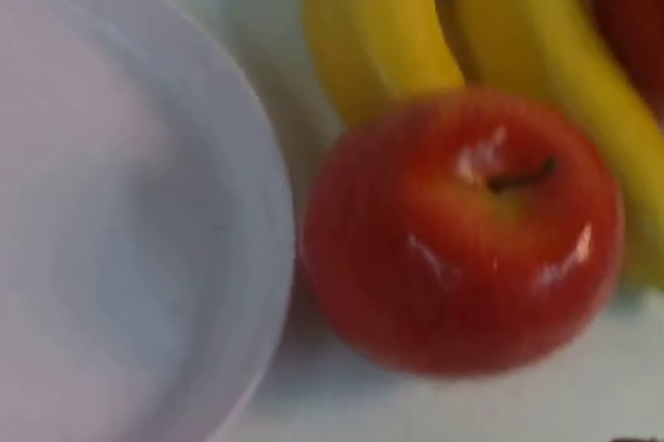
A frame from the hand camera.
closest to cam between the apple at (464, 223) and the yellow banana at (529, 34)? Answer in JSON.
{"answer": "apple"}

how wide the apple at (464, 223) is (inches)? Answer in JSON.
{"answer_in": 3.0}

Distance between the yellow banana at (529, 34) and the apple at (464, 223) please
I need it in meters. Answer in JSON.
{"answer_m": 0.108}

